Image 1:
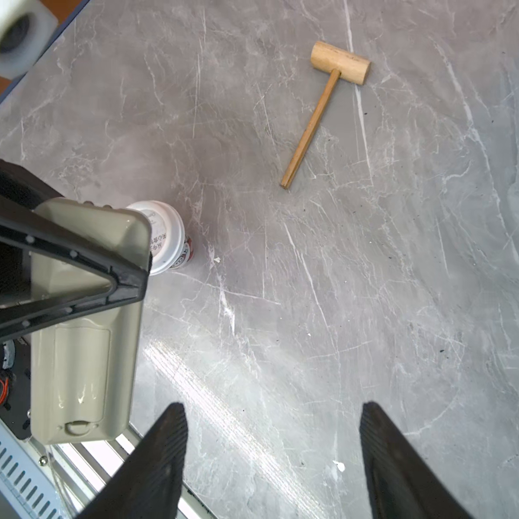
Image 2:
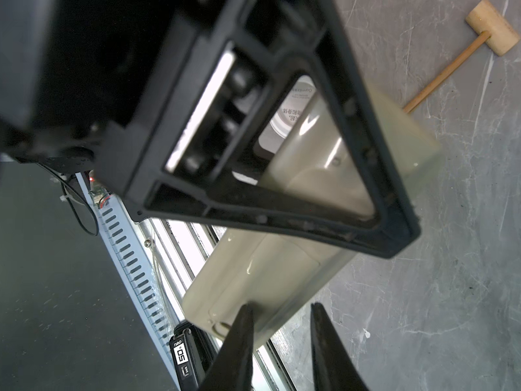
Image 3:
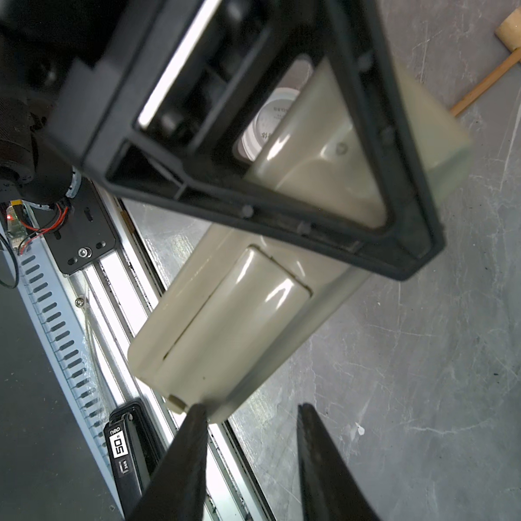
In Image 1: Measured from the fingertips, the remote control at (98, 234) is 108 mm away.
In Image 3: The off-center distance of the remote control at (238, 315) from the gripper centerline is 5 mm left.
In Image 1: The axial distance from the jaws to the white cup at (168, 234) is 199 mm.
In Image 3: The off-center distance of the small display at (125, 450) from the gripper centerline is 122 mm left.
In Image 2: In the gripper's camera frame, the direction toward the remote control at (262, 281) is up.
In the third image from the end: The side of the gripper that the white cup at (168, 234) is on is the left.
